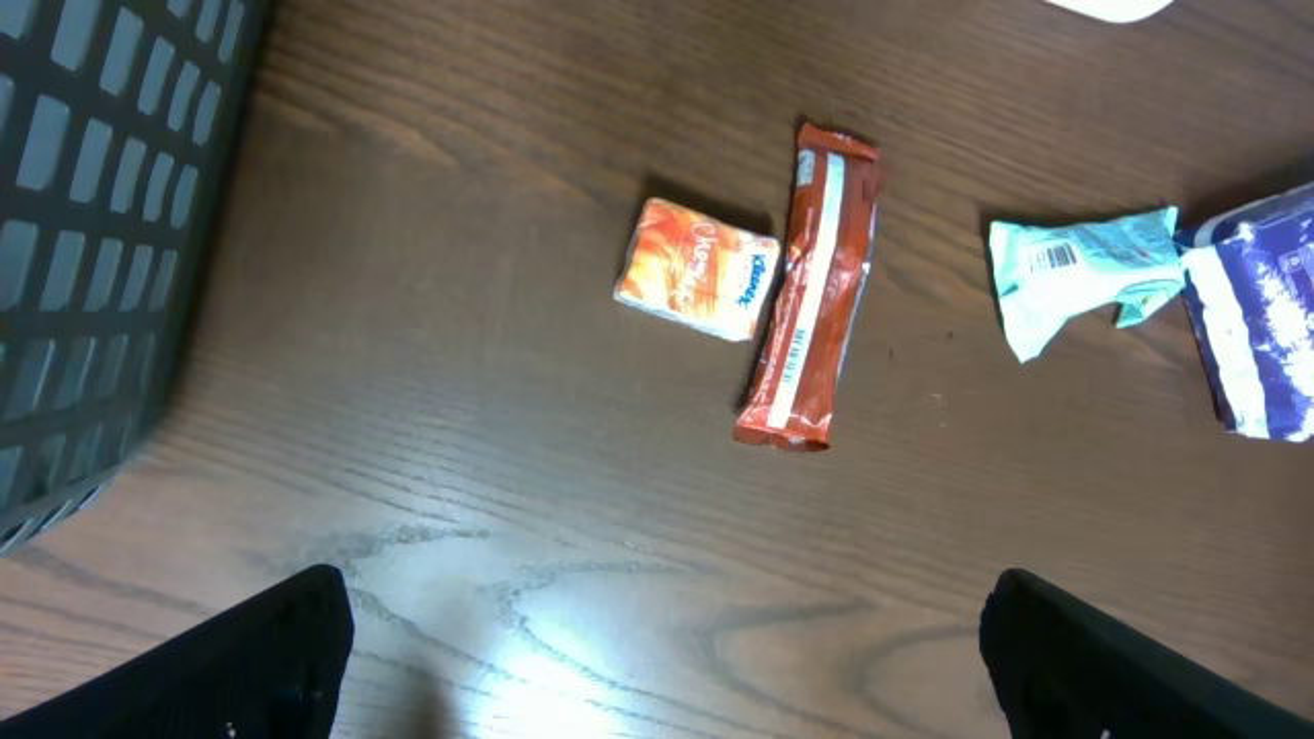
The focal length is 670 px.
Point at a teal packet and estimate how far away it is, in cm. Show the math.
Location: (1070, 267)
Edge pixels: (998, 292), (1182, 274)
Size in the image = sqrt((1182 - 998)^2 + (292 - 274)^2) = 185 px
Physical size: about 9.8 cm
Depth = focal length * physical size / size in the image = 670 * 9.8 / 185 = 35.5 cm
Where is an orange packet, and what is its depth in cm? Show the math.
Location: (787, 413)
Edge pixels: (780, 448), (848, 137)
Size in the image = sqrt((848 - 780)^2 + (448 - 137)^2) = 318 px
Physical size: about 17.2 cm
Depth = focal length * physical size / size in the image = 670 * 17.2 / 318 = 36.2 cm
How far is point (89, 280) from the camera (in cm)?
23.7
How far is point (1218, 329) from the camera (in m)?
0.390
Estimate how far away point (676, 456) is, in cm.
36.9
